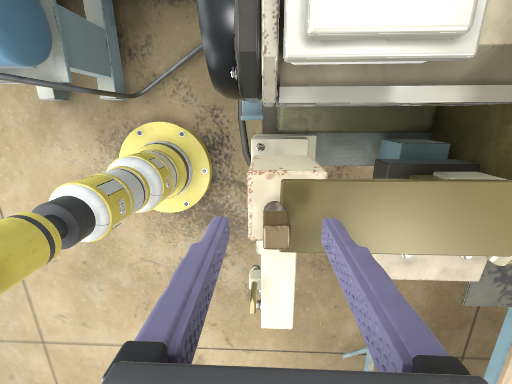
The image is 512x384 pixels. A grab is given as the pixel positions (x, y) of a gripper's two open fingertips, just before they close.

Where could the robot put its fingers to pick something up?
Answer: [[248, 217], [303, 218]]

